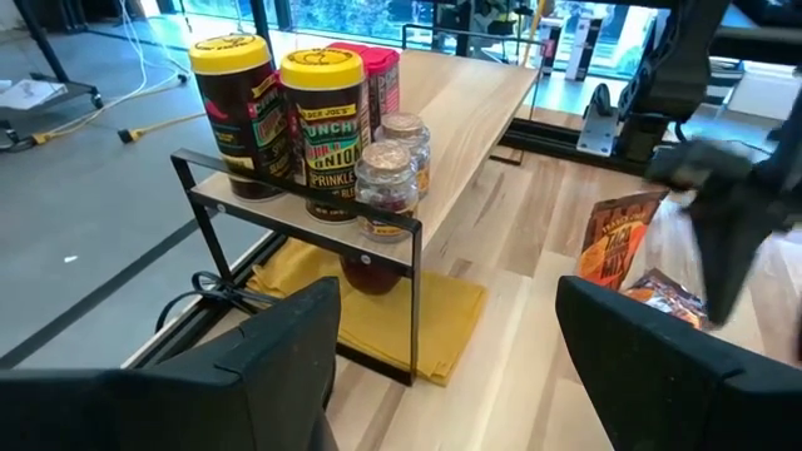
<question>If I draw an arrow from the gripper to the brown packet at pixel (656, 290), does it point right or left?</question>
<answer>Right.</answer>
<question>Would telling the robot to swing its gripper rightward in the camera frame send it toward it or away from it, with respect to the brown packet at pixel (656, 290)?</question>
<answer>Toward it.</answer>
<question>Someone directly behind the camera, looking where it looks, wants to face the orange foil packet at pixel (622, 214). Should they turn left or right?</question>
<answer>Right.</answer>
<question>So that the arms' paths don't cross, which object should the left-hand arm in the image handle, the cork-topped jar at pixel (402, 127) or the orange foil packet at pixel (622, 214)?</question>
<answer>The cork-topped jar.</answer>
